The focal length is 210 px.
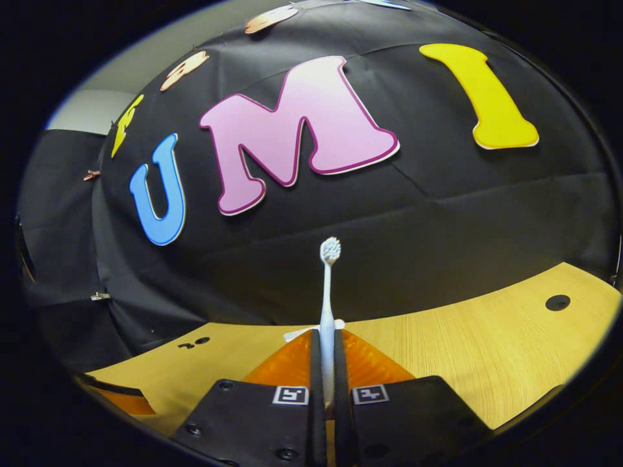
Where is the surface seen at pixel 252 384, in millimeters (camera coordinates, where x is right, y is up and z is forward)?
(-25, -67, 59)

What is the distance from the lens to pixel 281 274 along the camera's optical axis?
0.412 metres

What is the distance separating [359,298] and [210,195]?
0.383 meters

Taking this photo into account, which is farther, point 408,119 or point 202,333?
point 202,333

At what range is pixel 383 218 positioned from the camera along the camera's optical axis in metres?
0.317

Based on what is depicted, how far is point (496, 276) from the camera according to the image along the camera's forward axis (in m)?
0.270

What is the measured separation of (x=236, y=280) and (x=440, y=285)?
1.438 ft

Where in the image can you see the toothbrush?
(327, 286)

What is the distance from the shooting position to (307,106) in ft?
0.983

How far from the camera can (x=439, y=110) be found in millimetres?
239

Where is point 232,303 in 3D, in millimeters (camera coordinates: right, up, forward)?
(-218, -214, 514)

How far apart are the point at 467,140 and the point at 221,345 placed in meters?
0.726

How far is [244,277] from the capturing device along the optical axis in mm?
449

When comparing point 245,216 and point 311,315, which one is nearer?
point 245,216

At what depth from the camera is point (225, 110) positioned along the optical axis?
0.343m

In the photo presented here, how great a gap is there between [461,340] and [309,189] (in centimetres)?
36.2

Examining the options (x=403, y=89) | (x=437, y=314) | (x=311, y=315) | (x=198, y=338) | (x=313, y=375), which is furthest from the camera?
(x=198, y=338)

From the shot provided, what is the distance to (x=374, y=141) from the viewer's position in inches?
11.30
